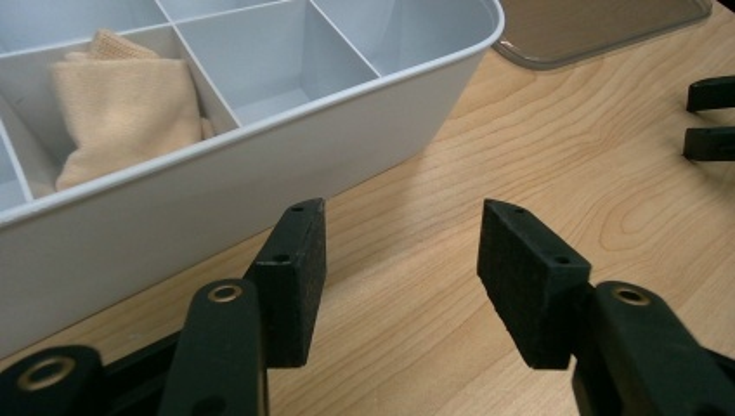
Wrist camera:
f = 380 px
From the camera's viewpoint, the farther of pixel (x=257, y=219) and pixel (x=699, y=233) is pixel (x=699, y=233).
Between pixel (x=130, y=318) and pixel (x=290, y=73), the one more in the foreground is pixel (x=130, y=318).
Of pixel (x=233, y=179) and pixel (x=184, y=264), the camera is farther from pixel (x=184, y=264).
